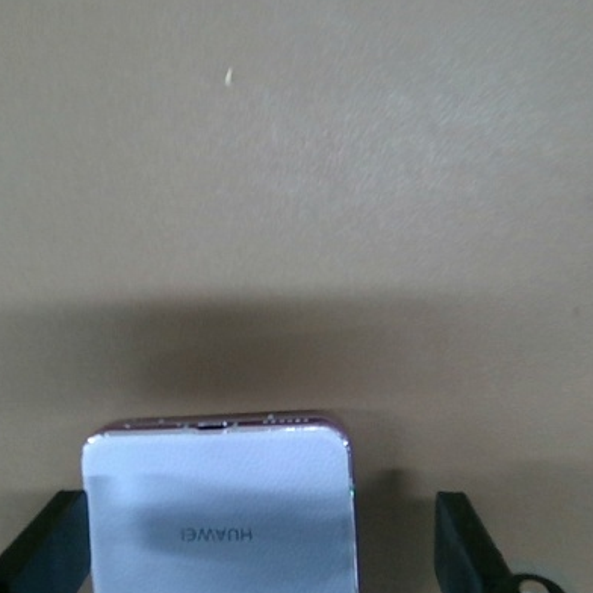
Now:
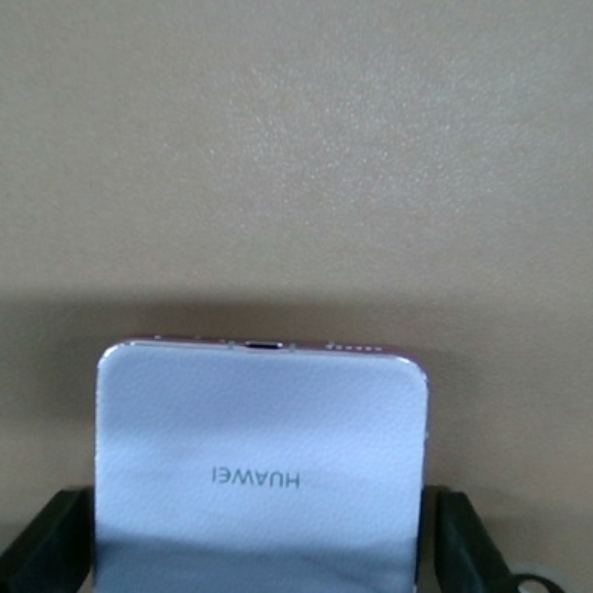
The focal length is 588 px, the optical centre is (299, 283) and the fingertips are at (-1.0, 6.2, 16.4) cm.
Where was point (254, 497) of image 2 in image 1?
[217, 550]
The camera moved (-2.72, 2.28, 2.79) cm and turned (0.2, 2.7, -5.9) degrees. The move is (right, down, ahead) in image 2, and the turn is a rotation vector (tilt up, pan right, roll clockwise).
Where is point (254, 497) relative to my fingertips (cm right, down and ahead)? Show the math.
In image 1: (217, 550)
Lens distortion: small
With the camera's turn undone = (217, 550) rotated by (-0.2, -2.7, 5.9) degrees = (161, 543)
Disparity in x = 161 − 254 = -93 px
Pixels from centre = 161 − 299 = -138 px
Depth = (focal length × move right − pixels from centre × move ahead) / disparity = (588 × (-2.72) − (-138) × 2.79) / (-93) = (-1599.36 − (-385.02)) / (-93) = -1214.34 / (-93) = 13.1 cm
Right of the camera = (x − centre x) × depth / focal length = (254 − 299) × 13.1 / 588 = -1.0 cm
Down from the camera = (y − centre y) × depth / focal length = (497 − 283) × 13.1 / 588 = 4.8 cm
From the fingertips = (right, down, depth) − fingertips = (-1.0, 4.8, 13.1) − (-1.0, 6.2, 16.4) = (0.0, -1.4, -3.3) cm
Would closing now pinch that exact spot? maybe
